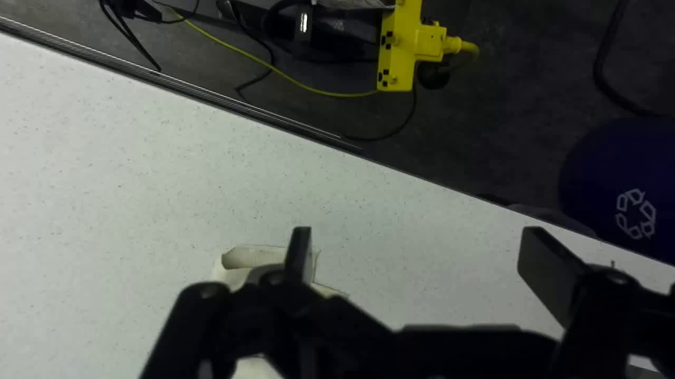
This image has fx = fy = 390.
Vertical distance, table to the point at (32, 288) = 0.0 centimetres
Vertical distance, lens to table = 42.9 centimetres
